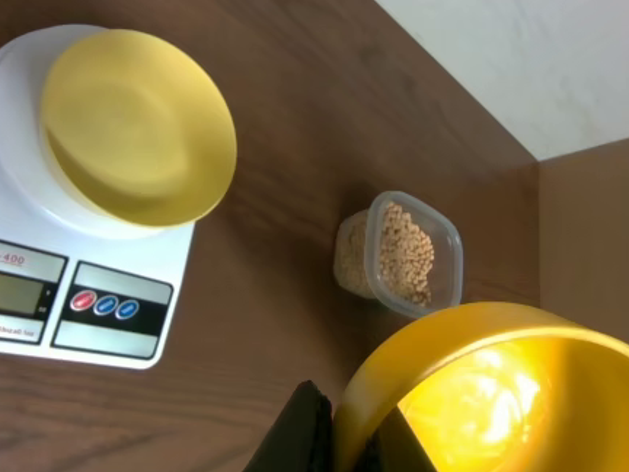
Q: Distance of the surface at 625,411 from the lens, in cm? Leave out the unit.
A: 11.3
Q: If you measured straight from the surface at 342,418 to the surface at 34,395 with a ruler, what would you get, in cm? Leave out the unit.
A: 29.2
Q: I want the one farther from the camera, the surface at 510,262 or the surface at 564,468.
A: surface at 510,262
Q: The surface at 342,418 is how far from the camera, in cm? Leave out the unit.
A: 8.1
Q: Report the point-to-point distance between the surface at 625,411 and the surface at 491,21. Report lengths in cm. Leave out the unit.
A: 63.9
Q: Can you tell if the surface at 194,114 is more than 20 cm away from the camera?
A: Yes.
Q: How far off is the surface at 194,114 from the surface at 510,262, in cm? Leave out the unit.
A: 66.1
